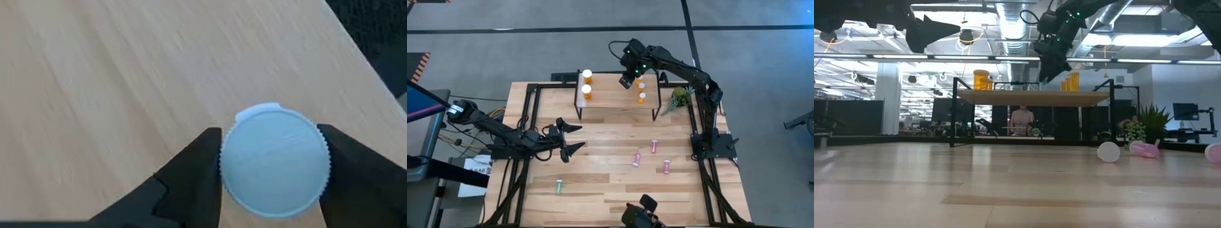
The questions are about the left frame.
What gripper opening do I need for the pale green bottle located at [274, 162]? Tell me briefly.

The true width of the pale green bottle located at [274, 162] is 1.0 inches.

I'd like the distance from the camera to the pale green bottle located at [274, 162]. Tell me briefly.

The distance between the lens and the pale green bottle located at [274, 162] is 3.6 inches.

